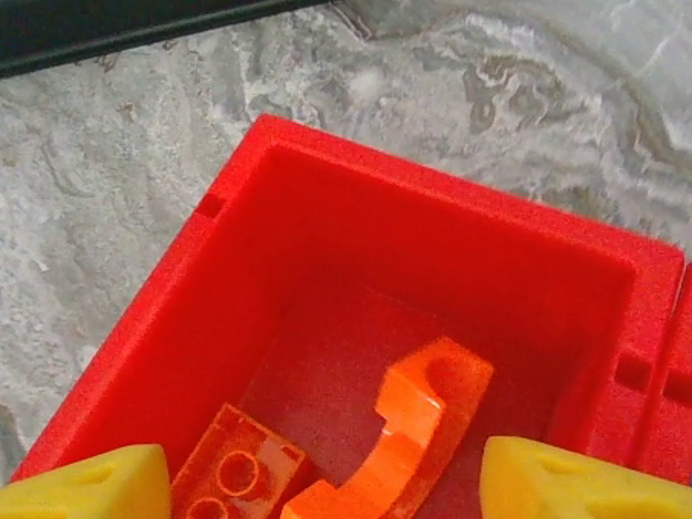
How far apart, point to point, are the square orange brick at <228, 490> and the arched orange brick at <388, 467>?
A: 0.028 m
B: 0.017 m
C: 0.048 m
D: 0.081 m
C
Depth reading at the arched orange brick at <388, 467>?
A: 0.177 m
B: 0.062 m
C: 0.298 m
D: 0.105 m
A
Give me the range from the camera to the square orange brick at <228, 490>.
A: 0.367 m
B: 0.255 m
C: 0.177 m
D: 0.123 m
C
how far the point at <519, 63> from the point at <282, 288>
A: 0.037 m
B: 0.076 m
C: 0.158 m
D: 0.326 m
C
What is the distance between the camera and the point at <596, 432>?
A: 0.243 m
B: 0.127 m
B
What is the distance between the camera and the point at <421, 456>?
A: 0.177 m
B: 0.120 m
A
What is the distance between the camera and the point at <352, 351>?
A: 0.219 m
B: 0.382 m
A
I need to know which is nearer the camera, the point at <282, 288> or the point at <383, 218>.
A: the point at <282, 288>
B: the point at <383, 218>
B
